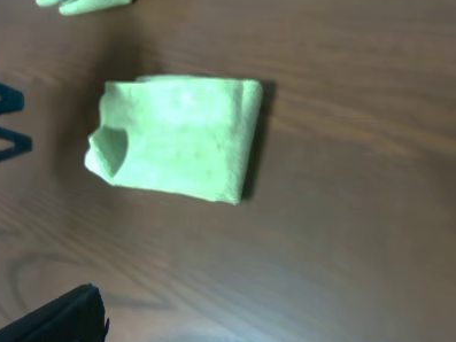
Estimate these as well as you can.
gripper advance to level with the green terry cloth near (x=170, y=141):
253 mm.
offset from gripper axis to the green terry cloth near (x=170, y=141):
Left: 99 mm; down: 46 mm.
